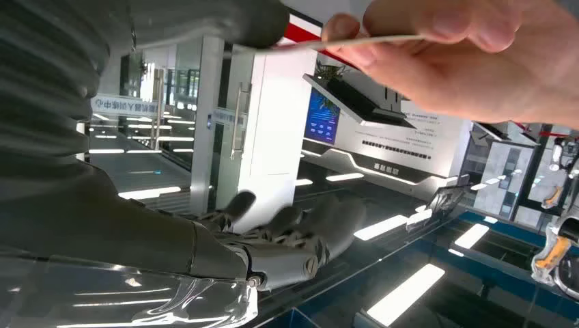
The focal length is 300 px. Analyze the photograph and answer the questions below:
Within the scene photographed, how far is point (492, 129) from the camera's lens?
2.72 meters

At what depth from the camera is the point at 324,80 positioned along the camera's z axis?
46.57 inches
